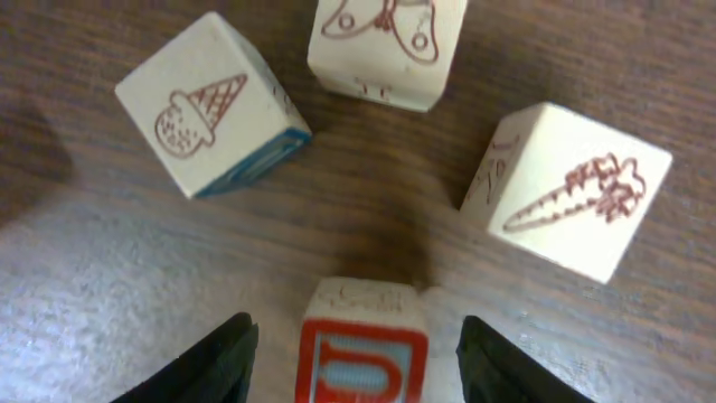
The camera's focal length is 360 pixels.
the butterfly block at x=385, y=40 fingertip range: 7cm
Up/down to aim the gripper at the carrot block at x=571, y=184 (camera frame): up
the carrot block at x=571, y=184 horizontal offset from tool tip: 5cm to the right
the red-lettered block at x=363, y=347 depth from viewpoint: 8cm
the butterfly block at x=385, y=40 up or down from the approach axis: up
